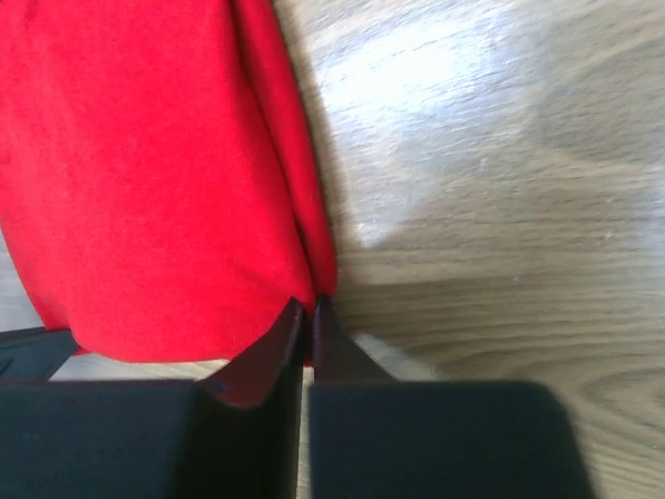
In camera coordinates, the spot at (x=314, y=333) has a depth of 10.8 cm.
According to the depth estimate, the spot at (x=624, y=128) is 9.1 cm from the camera.
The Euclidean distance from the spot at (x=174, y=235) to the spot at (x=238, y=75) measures 7.0 cm.
